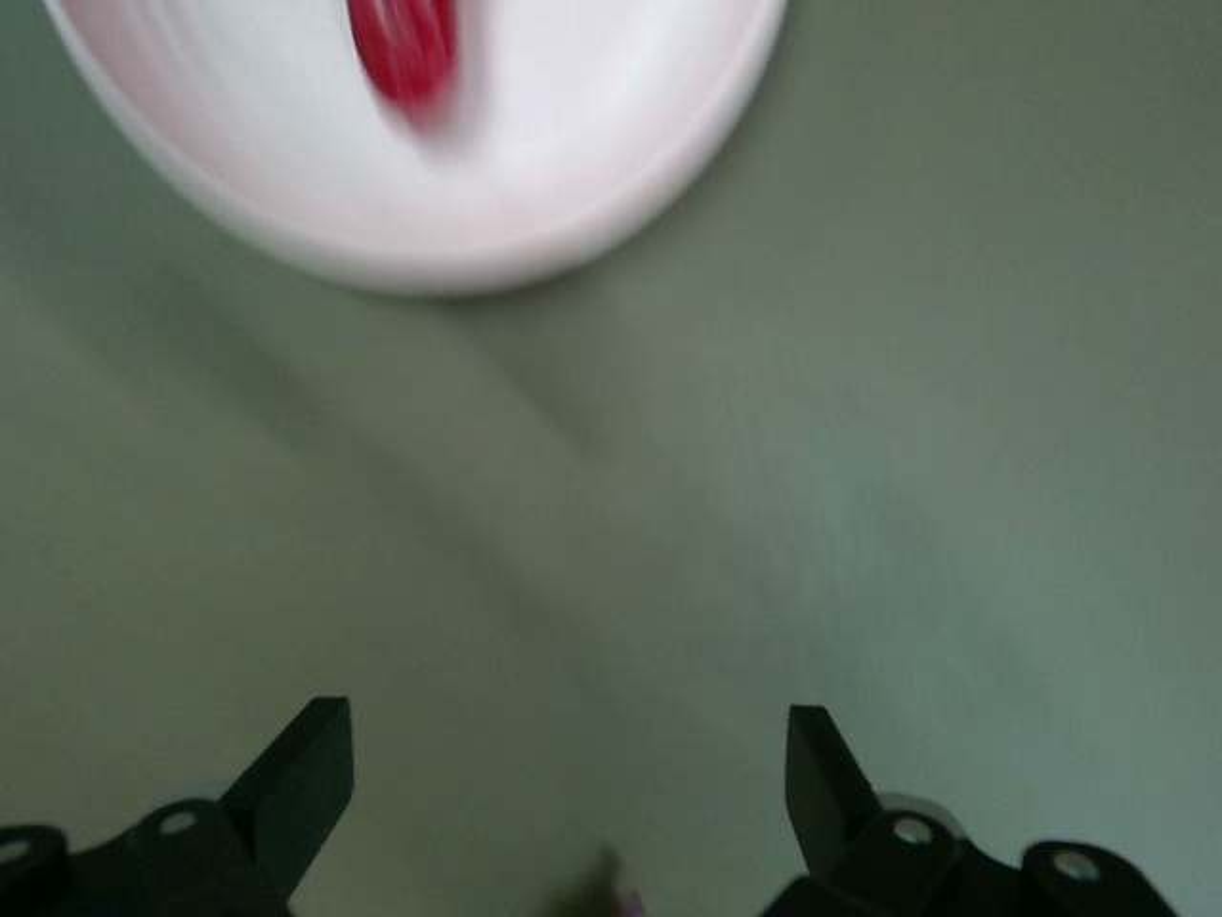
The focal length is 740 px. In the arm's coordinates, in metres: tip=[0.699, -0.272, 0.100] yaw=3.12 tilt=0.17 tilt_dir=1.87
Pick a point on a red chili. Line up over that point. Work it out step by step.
Red chili: pixel (405, 46)
Spot straight below the gripper: (572, 570)
Gap right in the image ≈ -0.037 m
Gap up in the image ≈ 0.159 m
Image right, in the arm's axes = (cos(yaw), sin(yaw)) = (cos(3.12), sin(3.12)) = (-1.000, 0.022)
Image up, in the arm's axes = (-sin(yaw), cos(yaw)) = (-0.022, -1.000)
Move = gap right · image right + gap up · image up = -0.037 · (-1.000, 0.022) + 0.159 · (-0.022, -1.000) = (0.034, -0.160) m
Goal = tip + move = (0.699, -0.272) + (0.034, -0.160) = (0.733, -0.432) m
Distance to move = √(0.034² + (-0.160)²) = 0.164 m
Lined up before the move (within 0.02 m)? 0.164 ≥ 0.02, so no
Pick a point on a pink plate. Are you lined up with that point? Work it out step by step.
Pink plate: pixel (575, 172)
Spot straight below the gripper: (572, 570)
Gap right in the image ≈ 0.005 m
Gap up in the image ≈ 0.130 m
Image right, in the arm's axes = (cos(yaw), sin(yaw)) = (cos(3.12), sin(3.12)) = (-1.000, 0.022)
Image up, in the arm's axes = (-sin(yaw), cos(yaw)) = (-0.022, -1.000)
Move = gap right · image right + gap up · image up = 0.005 · (-1.000, 0.022) + 0.130 · (-0.022, -1.000) = (-0.008, -0.130) m
Goal = tip + move = (0.699, -0.272) + (-0.008, -0.130) = (0.691, -0.402) m
Distance to move = √((-0.008)² + (-0.130)²) = 0.130 m
Lined up (within 0.02 m)? 0.130 ≥ 0.02, so no
